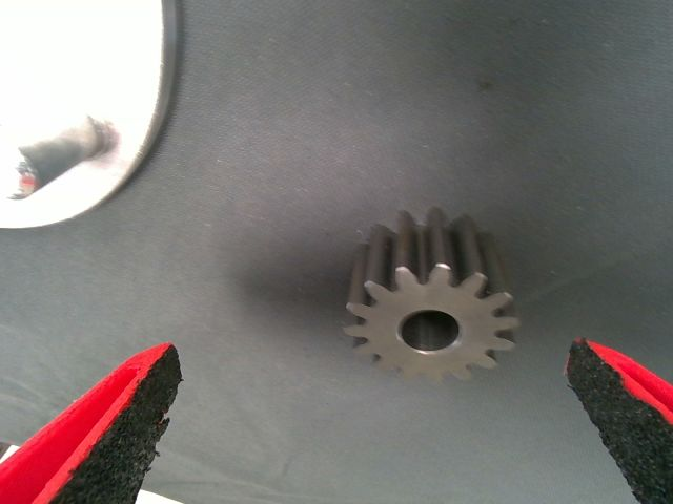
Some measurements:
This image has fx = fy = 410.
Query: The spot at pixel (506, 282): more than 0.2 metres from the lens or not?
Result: No.
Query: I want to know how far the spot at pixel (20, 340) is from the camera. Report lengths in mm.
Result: It's about 164 millimetres away.
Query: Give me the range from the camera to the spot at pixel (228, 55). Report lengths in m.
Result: Close to 0.091 metres.
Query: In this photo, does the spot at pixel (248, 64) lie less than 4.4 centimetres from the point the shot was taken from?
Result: No.
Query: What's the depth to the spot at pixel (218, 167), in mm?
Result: Roughly 108 millimetres from the viewpoint.
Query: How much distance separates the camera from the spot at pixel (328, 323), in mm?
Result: About 137 millimetres.
